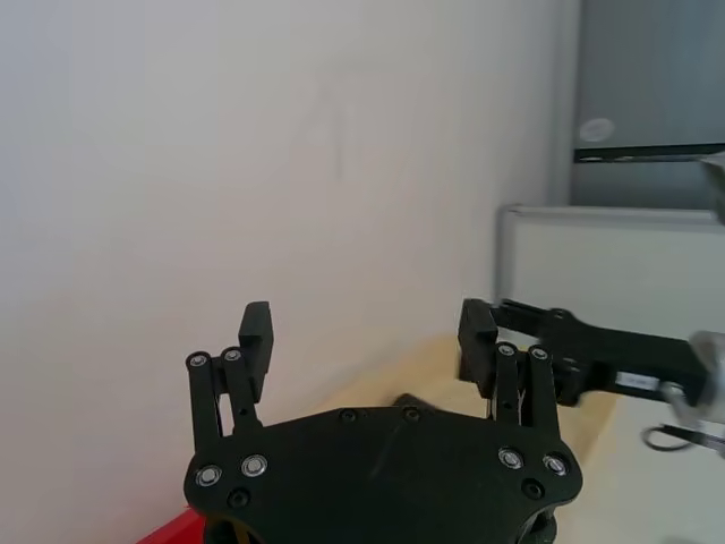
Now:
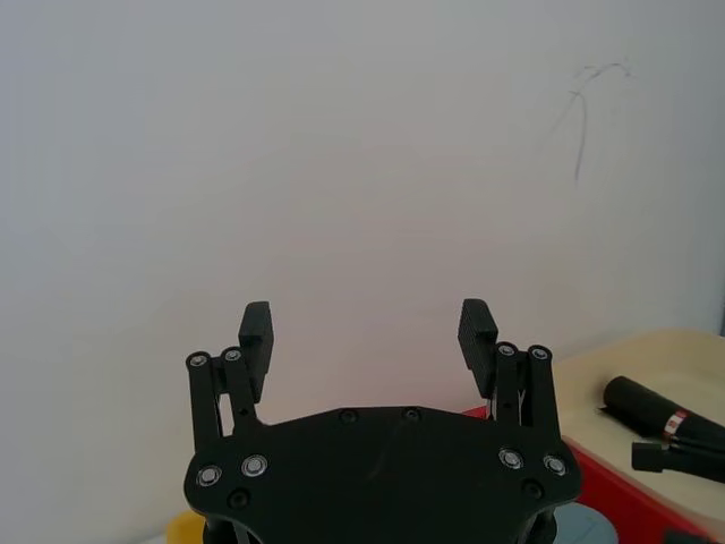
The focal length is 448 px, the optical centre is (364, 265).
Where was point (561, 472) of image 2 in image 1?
on the gripper
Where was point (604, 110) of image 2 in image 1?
[337, 113]
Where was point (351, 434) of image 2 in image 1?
on the gripper
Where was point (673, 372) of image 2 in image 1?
[434, 378]
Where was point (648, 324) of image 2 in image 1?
[411, 331]
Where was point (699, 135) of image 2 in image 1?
[435, 143]
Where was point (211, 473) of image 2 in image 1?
on the gripper
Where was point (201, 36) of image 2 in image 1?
out of view
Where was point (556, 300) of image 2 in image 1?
[311, 326]
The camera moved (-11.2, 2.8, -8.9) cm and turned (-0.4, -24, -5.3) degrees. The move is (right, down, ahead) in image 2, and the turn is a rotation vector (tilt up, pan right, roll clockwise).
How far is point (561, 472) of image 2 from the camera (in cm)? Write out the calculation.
In image 1: it moves with the camera, so can't triangulate
Estimated depth ≈ 10.5 cm
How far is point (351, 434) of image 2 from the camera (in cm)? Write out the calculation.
In image 1: it moves with the camera, so can't triangulate
Estimated depth ≈ 11.5 cm
